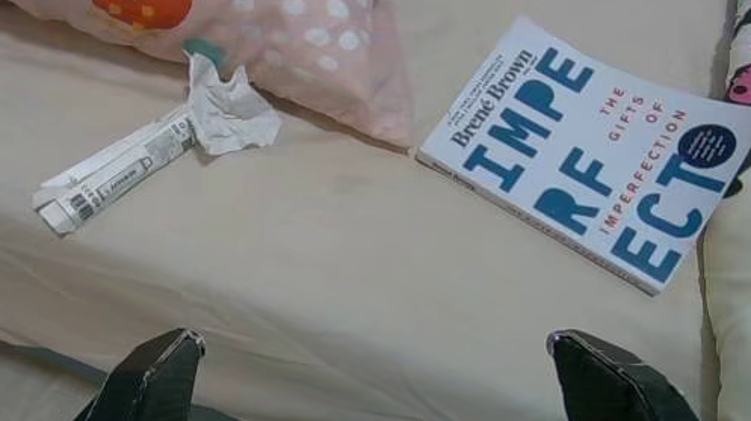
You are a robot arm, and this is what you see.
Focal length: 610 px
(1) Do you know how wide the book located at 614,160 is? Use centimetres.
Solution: 20.1 centimetres
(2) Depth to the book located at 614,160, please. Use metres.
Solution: 0.463 metres
